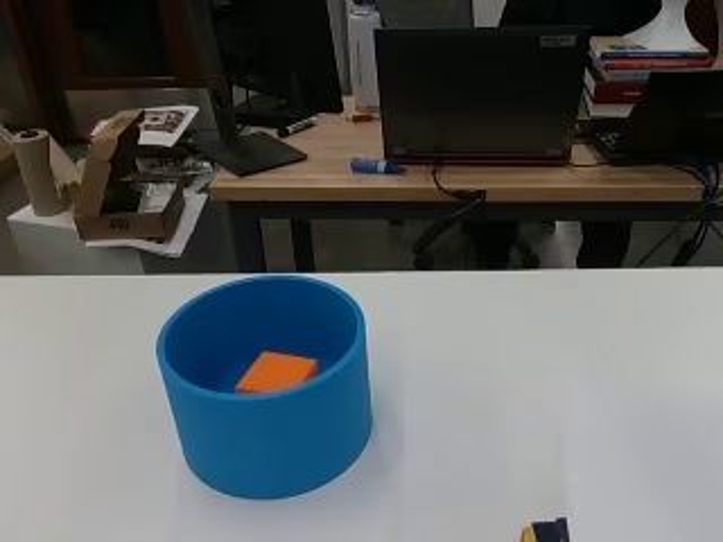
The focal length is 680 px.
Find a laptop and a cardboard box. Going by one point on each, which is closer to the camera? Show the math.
Laptop: pixel (471, 95), depth ≈ 127.4 cm
Cardboard box: pixel (109, 213), depth ≈ 159.2 cm
Depths: 127.4 < 159.2
Answer: laptop
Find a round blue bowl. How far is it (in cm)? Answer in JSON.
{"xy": [279, 446], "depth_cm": 50.7}
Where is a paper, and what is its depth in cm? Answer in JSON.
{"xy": [172, 249], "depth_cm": 158.8}
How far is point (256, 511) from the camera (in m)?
0.526
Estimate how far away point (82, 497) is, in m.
0.544
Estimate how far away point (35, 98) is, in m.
3.487
